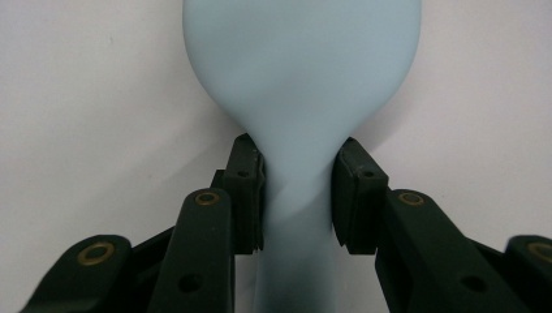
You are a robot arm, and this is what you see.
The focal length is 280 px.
point (298, 286) depth from viewpoint: 84 mm.
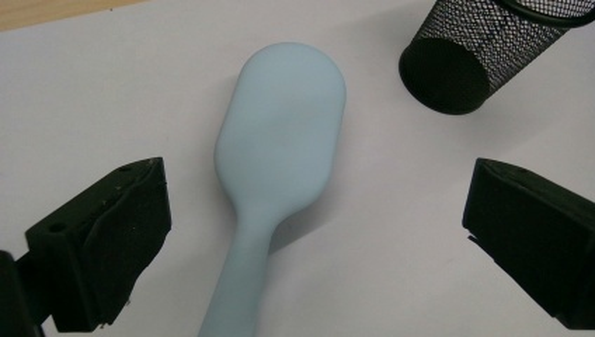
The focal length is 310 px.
point (421, 209) depth from viewpoint: 220 mm.
